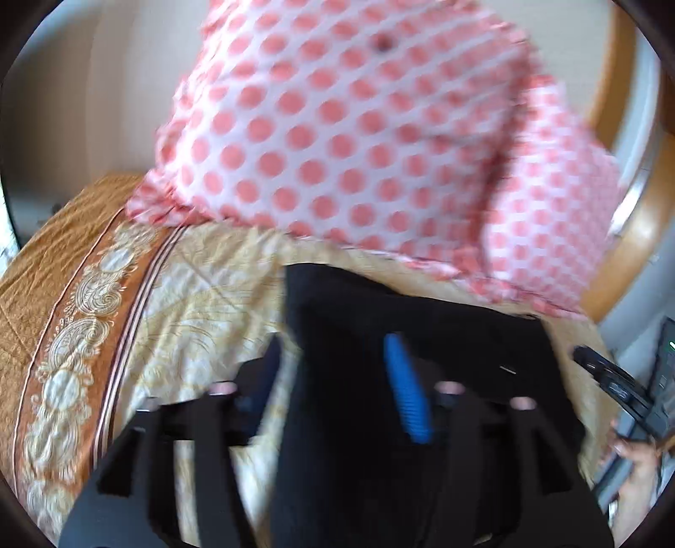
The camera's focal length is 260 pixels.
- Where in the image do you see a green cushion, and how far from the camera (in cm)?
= no green cushion visible
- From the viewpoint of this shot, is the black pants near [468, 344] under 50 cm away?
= yep
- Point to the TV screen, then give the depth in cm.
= not visible
